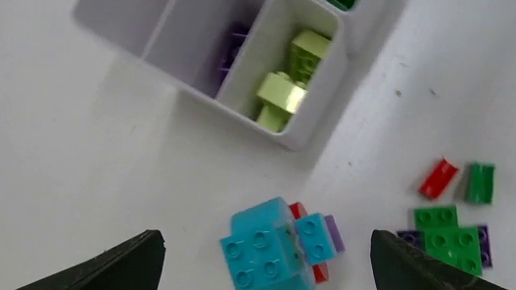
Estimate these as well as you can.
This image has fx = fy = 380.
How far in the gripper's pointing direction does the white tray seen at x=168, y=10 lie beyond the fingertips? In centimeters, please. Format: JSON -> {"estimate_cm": 17.1}
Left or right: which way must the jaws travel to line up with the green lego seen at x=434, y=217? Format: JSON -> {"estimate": "right"}
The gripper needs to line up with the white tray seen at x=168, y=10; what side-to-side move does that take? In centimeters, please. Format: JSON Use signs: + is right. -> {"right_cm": -6.6}
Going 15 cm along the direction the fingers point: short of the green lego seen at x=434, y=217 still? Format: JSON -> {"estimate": false}
